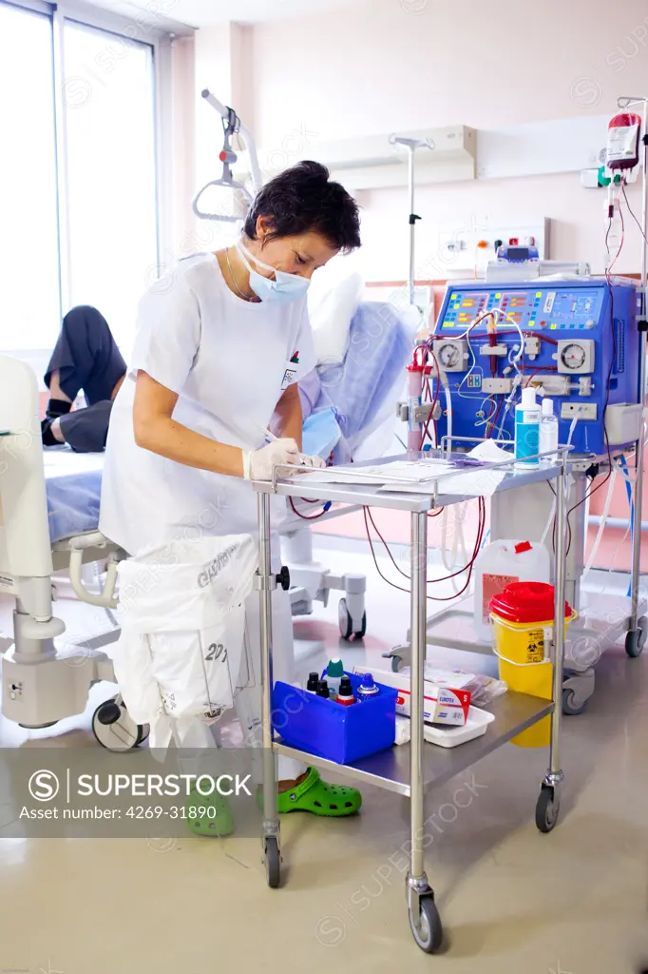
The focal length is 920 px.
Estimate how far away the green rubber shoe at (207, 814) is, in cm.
198.3
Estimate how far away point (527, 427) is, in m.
2.074
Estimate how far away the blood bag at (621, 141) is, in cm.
278.3
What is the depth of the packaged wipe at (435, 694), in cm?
177.2
